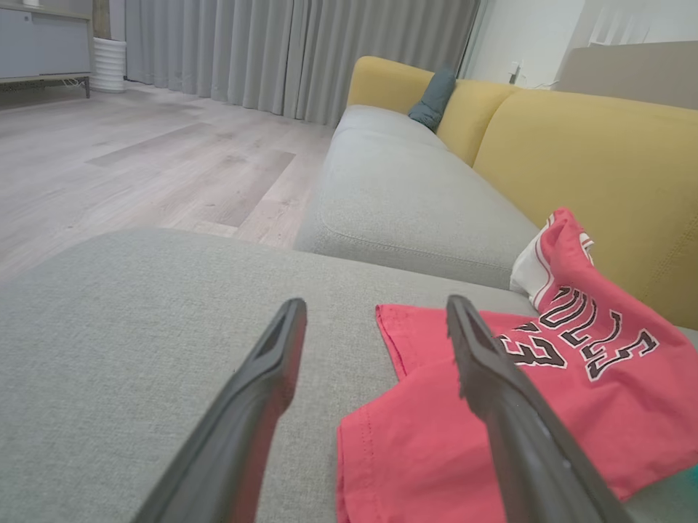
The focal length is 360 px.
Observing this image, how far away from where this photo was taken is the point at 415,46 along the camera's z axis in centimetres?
326.7

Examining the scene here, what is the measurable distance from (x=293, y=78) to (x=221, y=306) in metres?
3.597

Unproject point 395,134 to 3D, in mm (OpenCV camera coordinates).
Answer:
(207, -560, 1571)

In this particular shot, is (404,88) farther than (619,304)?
Yes

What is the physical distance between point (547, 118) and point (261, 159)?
150.1cm

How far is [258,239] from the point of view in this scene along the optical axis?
122.0 cm

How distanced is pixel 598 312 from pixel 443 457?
0.223 meters

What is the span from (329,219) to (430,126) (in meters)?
1.889

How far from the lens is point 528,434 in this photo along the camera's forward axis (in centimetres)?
6.0

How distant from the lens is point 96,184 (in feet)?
4.455

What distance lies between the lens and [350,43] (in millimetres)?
3288

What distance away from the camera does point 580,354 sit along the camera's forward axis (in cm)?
29.9

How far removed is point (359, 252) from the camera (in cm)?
60.0

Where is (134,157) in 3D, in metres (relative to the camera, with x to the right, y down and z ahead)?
(-0.974, -0.472, 1.687)

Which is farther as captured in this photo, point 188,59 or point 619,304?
point 188,59

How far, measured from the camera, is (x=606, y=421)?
0.232 metres

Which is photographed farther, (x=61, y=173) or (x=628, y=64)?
(x=61, y=173)

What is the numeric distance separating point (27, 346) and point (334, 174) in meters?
0.707

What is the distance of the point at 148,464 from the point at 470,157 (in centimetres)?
169.1

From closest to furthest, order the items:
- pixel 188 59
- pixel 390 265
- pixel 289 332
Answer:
pixel 289 332 < pixel 390 265 < pixel 188 59

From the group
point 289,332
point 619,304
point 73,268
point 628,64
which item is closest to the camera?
point 289,332

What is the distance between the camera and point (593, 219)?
73.2cm

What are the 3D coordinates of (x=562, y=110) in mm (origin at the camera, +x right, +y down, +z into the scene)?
(610, -433, 979)
